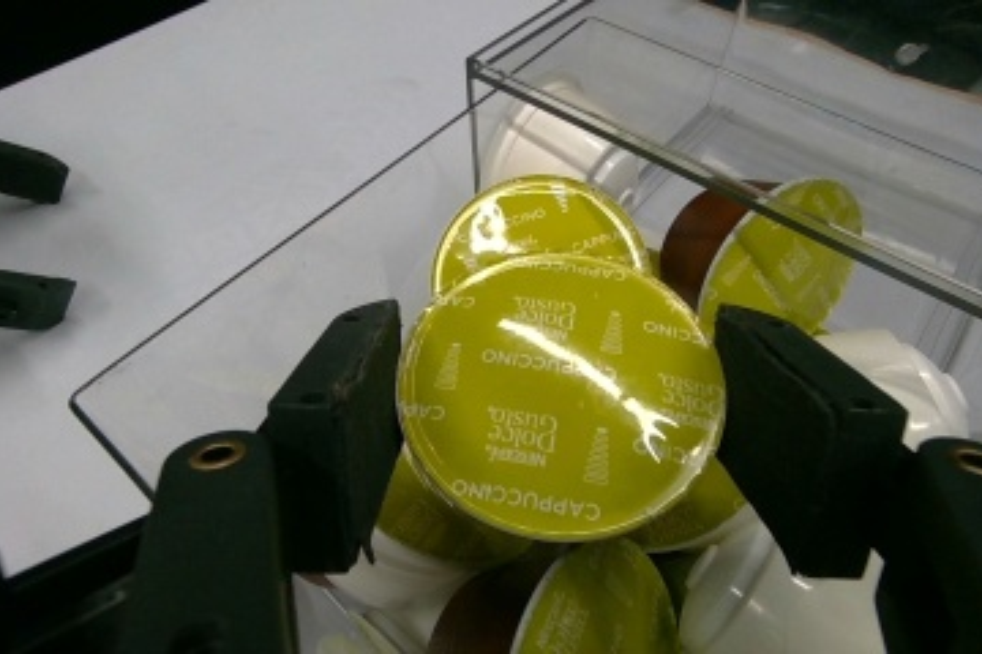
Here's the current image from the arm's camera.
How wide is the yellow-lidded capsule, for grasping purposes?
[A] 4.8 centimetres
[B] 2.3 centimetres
A

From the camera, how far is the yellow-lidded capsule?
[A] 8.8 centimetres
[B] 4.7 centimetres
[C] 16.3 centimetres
A

